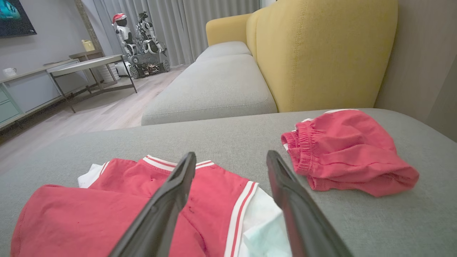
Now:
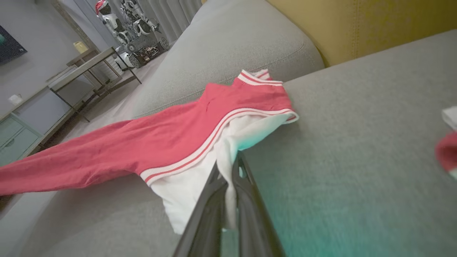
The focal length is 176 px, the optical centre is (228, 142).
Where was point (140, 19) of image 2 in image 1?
[151, 39]
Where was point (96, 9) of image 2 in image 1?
[113, 19]
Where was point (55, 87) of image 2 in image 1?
[55, 73]
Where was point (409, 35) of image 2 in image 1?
[317, 108]
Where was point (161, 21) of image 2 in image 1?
[168, 47]
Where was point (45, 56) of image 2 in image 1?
[51, 42]
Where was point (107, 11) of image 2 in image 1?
[123, 23]
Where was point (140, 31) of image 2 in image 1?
[147, 49]
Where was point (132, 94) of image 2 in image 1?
[126, 100]
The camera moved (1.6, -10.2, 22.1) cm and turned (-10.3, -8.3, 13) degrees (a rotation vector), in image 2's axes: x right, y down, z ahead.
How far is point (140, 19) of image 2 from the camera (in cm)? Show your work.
Match in image 1: (151, 39)
Lens distortion: small
With the camera's turn undone = (151, 39) rotated by (10.3, 8.3, -13) degrees = (147, 19)
Parallax in x = 147 - 140 = 7 px, too small to triangulate
Depth by eye ~ 272.1 cm
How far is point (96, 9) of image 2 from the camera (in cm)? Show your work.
Match in image 1: (113, 19)
Lens distortion: too large to triangulate
Depth by eye ~ 273.6 cm
